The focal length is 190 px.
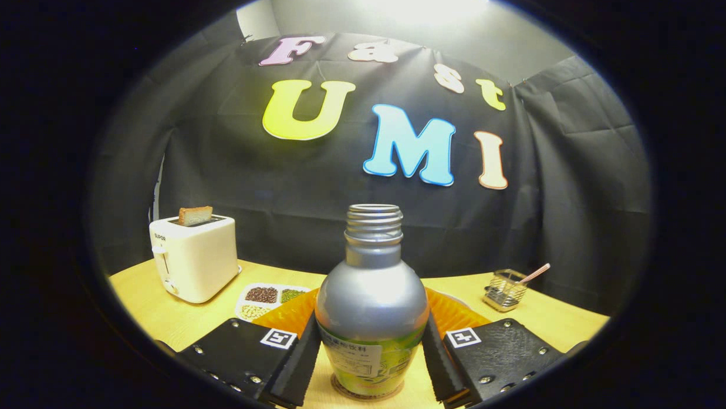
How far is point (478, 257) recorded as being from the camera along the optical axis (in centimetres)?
66.3

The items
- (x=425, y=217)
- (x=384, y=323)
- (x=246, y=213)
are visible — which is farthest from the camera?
(x=425, y=217)

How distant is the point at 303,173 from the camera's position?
563 millimetres

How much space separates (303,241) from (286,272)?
0.13 metres

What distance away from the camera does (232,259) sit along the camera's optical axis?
35.6cm

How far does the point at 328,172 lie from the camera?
0.57 meters

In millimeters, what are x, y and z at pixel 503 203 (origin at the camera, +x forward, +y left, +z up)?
(693, -622, 12)

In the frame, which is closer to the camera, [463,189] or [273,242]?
[273,242]

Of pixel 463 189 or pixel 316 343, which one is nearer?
pixel 316 343

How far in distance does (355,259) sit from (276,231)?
530 millimetres

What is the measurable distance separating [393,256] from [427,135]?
665 millimetres

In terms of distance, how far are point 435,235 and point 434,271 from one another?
0.16 meters

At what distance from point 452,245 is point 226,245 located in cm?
70.6

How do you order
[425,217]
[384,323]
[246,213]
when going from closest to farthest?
[384,323] < [246,213] < [425,217]

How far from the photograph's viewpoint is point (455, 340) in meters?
0.06

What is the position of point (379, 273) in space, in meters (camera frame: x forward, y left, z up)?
(0.090, -0.008, -0.039)

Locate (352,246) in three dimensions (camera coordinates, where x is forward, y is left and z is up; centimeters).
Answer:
(9.4, 0.5, -2.4)

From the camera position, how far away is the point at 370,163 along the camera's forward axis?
0.59 meters

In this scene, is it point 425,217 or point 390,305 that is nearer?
point 390,305

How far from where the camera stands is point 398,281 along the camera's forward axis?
0.294 feet

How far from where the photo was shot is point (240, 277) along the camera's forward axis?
1.223 feet

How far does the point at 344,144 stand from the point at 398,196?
258mm

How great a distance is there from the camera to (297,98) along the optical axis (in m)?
0.56
